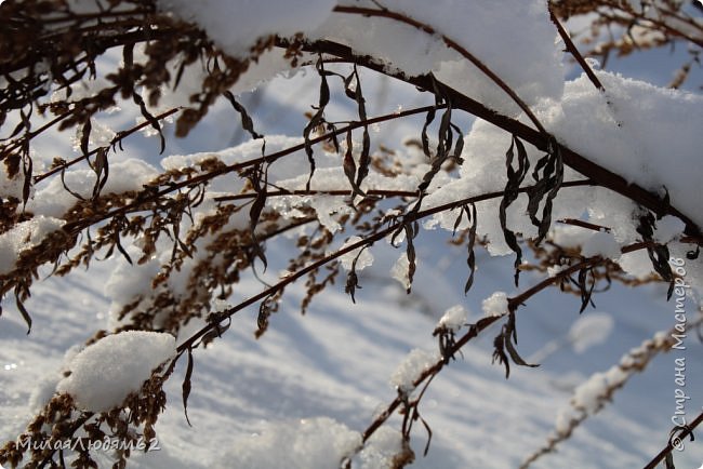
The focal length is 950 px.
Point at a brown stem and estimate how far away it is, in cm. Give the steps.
Position in the image: (349, 249)
Edge pixels: (177, 349), (586, 181)
Apparent size = √((586 − 177)² + (349 − 181)²) = 442 px
Actual size ≈ 18.3 cm
Distance = focal length × actual size ÷ apparent size = 950 × 18.3 ÷ 442 = 39.3 cm
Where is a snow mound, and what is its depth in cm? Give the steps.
Position in the image: (115, 367)
Edge pixels: (58, 391), (172, 336)
Apparent size = √((172 − 58)² + (391 − 336)²) = 127 px
Actual size ≈ 5.6 cm
Distance = focal length × actual size ÷ apparent size = 950 × 5.6 ÷ 127 = 41.9 cm
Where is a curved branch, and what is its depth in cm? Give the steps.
Position in the image: (450, 44)
Edge pixels: (337, 5), (545, 131)
Apparent size = √((545 − 337)² + (131 − 5)²) = 243 px
Actual size ≈ 9.2 cm
Distance = focal length × actual size ÷ apparent size = 950 × 9.2 ÷ 243 = 36.0 cm
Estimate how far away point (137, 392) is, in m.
0.40
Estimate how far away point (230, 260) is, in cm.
51.6
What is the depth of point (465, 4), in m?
0.38
